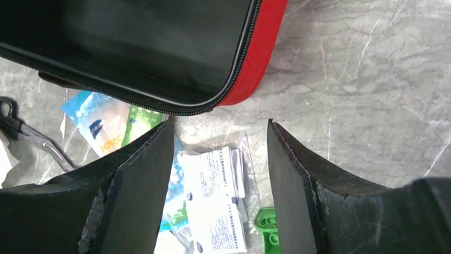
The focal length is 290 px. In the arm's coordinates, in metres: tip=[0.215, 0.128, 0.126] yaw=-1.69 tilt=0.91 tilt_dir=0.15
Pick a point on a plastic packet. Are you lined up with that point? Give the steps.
Plastic packet: pixel (221, 146)
Where the gripper would land if lowered straight down: (269, 110)
Error right in the image ≈ -0.044 m
Error up in the image ≈ -0.035 m
Image right, in the arm's axes = (cos(yaw), sin(yaw)) = (cos(-1.69), sin(-1.69)) = (-0.119, -0.993)
Image up, in the arm's axes = (-sin(yaw), cos(yaw)) = (0.993, -0.119)
Move = error right × image right + error up × image up = -0.044 × (-0.119, -0.993) + (-0.035) × (0.993, -0.119) = (-0.030, 0.048) m
Goal = tip + move = (0.215, 0.128) + (-0.030, 0.048) = (0.185, 0.176) m
Distance to move = √((-0.030)² + 0.048²) = 0.057 m
Lined up (within 0.02 m)? 0.057 ≥ 0.02, so no
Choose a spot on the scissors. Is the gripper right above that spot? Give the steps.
Scissors: pixel (13, 126)
Where the gripper would land if lowered straight down: (269, 110)
Error right in the image ≈ -0.309 m
Error up in the image ≈ -0.027 m
Image right, in the arm's axes = (cos(yaw), sin(yaw)) = (cos(-1.69), sin(-1.69)) = (-0.119, -0.993)
Image up, in the arm's axes = (-sin(yaw), cos(yaw)) = (0.993, -0.119)
Move = error right × image right + error up × image up = -0.309 × (-0.119, -0.993) + (-0.027) × (0.993, -0.119) = (0.010, 0.310) m
Goal = tip + move = (0.215, 0.128) + (0.010, 0.310) = (0.225, 0.438) m
Distance to move = √(0.010² + 0.310²) = 0.310 m
Lined up (within 0.02 m)? 0.310 ≥ 0.02, so no
